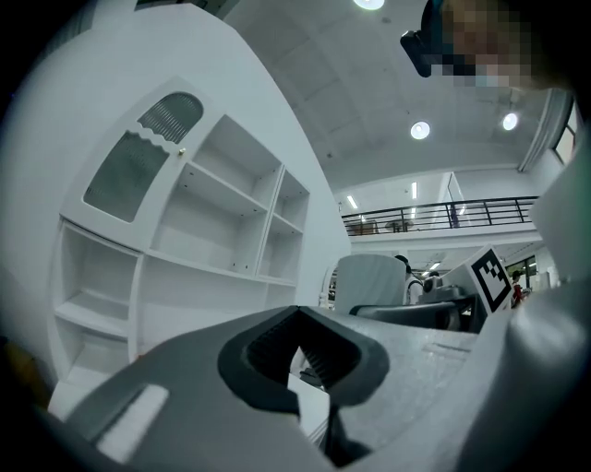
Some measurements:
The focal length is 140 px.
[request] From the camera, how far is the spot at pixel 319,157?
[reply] 386 centimeters
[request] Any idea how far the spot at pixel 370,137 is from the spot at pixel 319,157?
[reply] 154 centimeters
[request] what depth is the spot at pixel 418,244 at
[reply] 240 centimeters
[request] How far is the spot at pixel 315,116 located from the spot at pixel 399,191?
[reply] 311 centimeters
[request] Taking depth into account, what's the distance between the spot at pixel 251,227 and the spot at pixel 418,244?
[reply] 330 centimeters
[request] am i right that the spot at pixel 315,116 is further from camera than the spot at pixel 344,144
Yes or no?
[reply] No
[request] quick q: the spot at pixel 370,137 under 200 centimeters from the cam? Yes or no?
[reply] No
